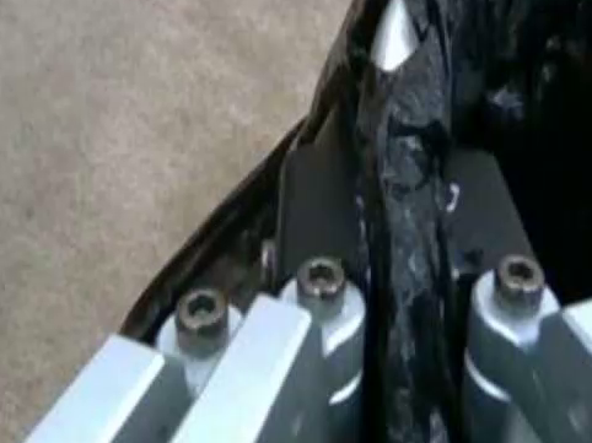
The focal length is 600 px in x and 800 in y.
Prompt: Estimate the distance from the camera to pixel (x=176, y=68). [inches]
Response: ~20.7 inches

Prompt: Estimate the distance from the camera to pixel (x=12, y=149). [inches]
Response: ~16.8 inches

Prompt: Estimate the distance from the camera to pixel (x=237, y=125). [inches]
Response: ~20.7 inches

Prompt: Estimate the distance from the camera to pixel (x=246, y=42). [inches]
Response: ~22.8 inches

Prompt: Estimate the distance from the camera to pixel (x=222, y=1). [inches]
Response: ~23.4 inches

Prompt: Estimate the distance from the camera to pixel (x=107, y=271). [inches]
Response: ~16.3 inches

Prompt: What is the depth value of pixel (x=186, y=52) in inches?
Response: ~21.3 inches

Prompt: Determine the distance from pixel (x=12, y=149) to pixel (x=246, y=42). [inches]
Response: ~9.2 inches

